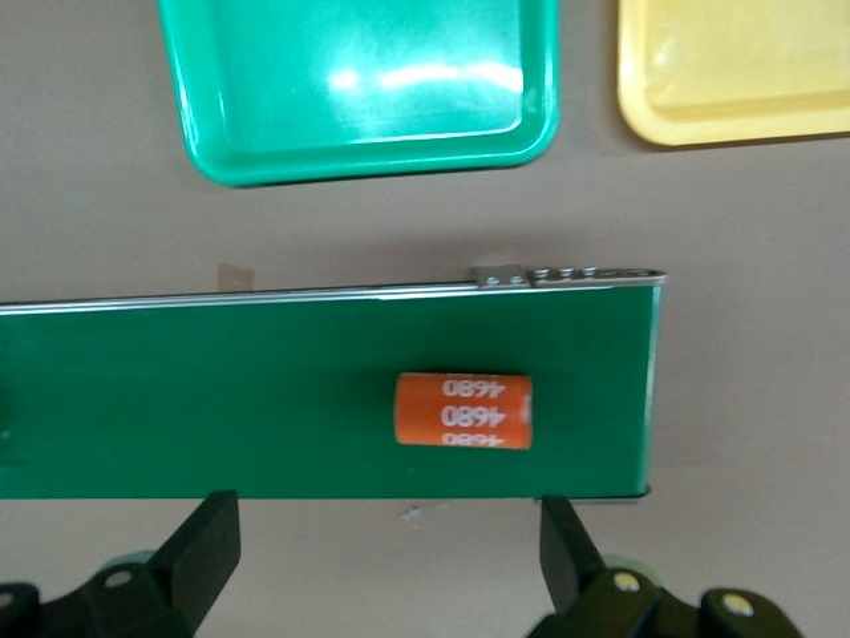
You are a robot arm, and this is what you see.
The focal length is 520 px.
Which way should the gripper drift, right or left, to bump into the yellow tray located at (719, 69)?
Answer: right
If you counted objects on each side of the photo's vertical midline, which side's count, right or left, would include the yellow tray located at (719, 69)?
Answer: right
